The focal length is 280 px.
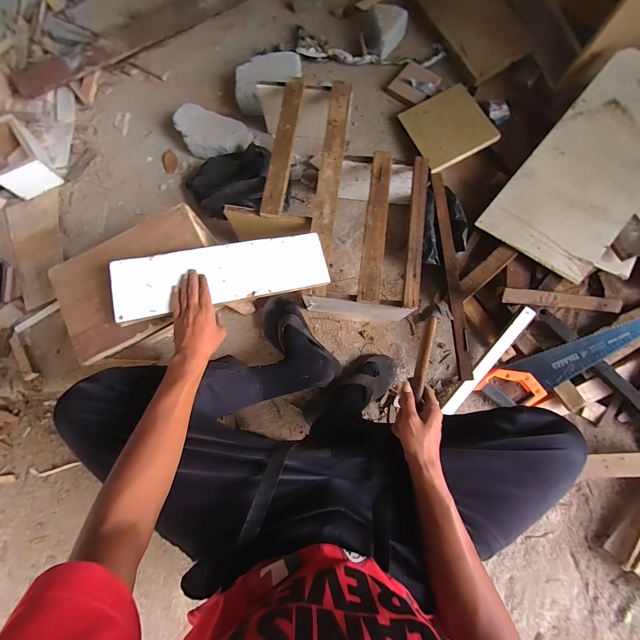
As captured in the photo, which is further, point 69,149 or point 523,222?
point 69,149

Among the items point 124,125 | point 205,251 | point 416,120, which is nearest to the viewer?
point 205,251

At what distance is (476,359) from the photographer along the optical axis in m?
0.73

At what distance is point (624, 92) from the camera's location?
682mm

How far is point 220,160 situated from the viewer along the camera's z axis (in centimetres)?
76.4

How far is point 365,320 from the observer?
0.75 metres

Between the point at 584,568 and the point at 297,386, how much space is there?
826 mm

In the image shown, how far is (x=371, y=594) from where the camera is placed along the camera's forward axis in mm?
281

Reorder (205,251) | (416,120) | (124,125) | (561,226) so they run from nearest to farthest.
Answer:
(205,251), (561,226), (416,120), (124,125)

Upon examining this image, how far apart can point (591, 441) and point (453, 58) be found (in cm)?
115.0

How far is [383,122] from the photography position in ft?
2.77

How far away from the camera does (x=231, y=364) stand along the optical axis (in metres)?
0.58

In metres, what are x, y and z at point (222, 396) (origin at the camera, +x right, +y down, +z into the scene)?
(-0.182, 0.142, 0.519)

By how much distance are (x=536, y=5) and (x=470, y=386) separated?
1.15m

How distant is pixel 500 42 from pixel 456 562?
1.34 metres

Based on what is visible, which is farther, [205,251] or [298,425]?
[298,425]

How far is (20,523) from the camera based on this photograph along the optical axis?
0.74 m

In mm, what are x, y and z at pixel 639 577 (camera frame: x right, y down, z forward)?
(732, 589, 638)

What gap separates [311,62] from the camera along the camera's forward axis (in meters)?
0.89

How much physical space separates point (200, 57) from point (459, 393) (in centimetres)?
130.1

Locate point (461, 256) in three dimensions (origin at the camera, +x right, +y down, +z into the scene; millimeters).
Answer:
(366, -165, 722)

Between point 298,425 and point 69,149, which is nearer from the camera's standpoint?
point 298,425

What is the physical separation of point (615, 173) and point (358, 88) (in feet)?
2.38
